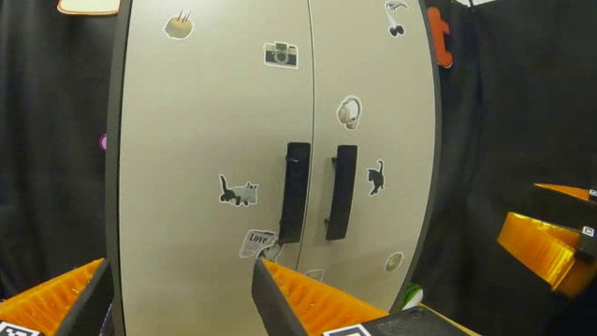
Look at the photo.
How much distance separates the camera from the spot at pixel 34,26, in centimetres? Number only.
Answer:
43.6
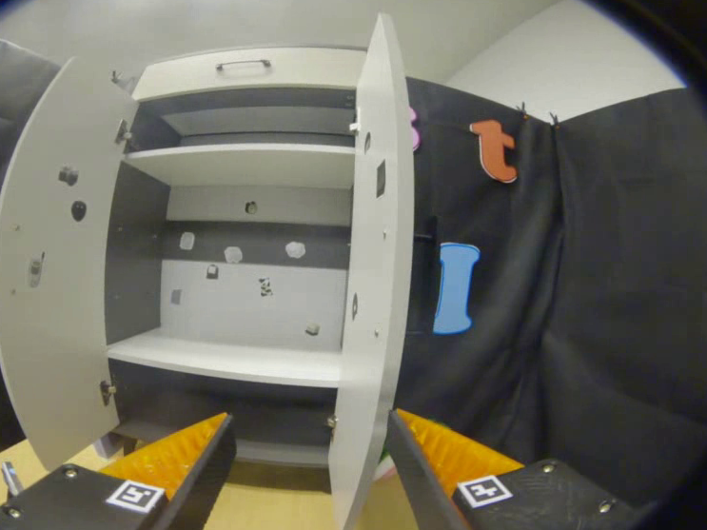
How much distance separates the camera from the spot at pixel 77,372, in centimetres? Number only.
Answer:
32.5
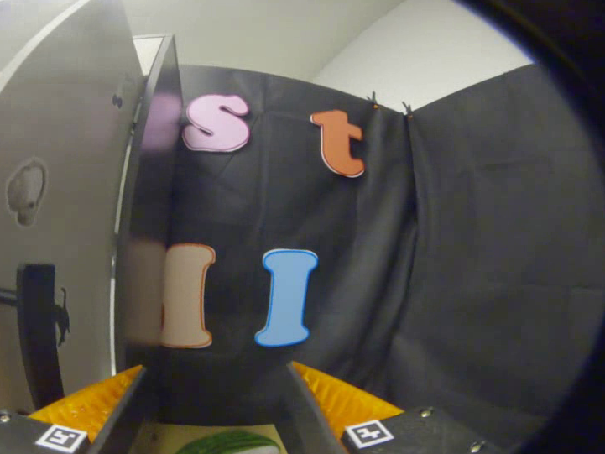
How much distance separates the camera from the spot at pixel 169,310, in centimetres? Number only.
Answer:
60.5
